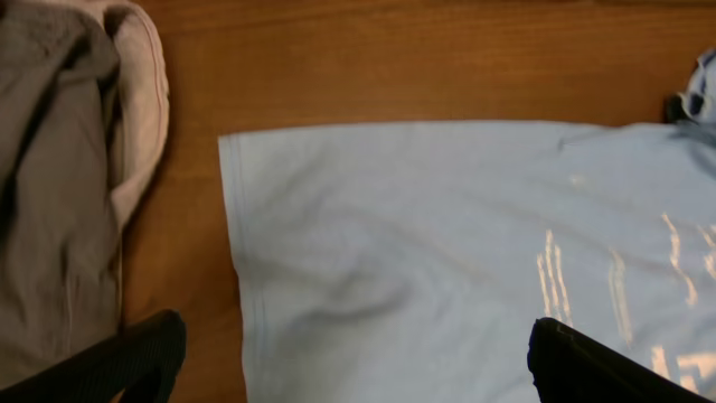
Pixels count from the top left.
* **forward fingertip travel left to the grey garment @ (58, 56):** 13.0 centimetres.
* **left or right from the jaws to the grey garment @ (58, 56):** Left.
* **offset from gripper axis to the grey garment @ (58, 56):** 15.6 centimetres to the left, 5.8 centimetres up.
